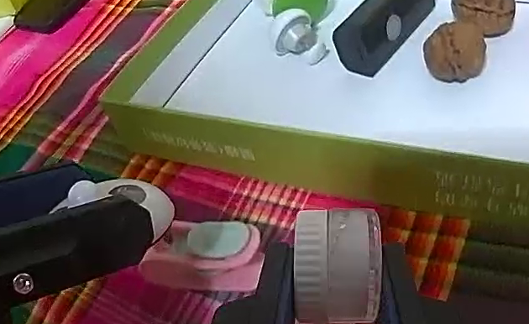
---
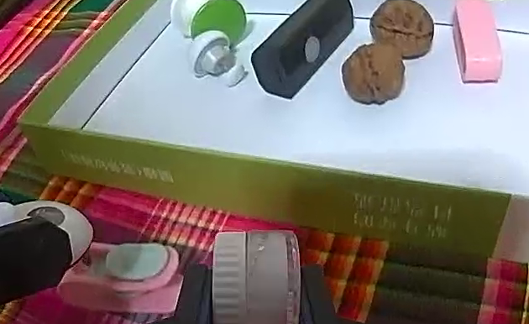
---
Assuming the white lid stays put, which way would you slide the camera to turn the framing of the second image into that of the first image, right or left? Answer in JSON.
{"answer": "left"}
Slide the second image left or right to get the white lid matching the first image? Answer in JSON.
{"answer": "right"}
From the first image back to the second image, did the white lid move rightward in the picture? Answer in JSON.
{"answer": "no"}
